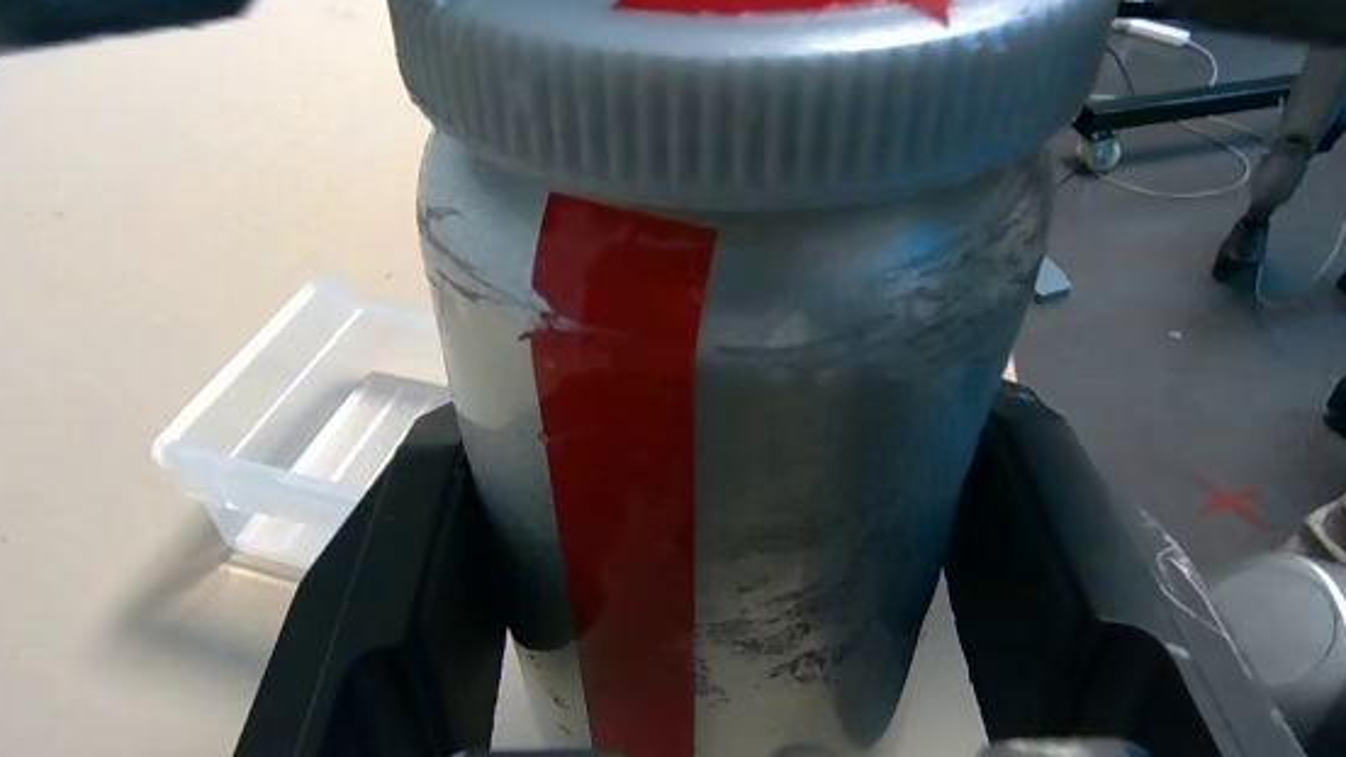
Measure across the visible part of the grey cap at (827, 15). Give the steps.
Actual size ≈ 5.2 cm
Endpoints: (393, 15), (1111, 15)
Size in the image = 1111 − 393 = 718 px
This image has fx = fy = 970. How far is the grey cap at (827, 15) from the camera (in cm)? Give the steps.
Distance from the camera = focal length × actual size ÷ size in the image = 970 × 5.2 ÷ 718 = 7.0 cm
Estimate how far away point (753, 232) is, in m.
0.069
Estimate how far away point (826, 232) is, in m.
0.069
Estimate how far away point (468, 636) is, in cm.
10.0
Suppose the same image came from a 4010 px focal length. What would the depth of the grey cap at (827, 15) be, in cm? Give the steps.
Distance from the camera = focal length × actual size ÷ size in the image = 4010 × 5.2 ÷ 718 = 29.0 cm
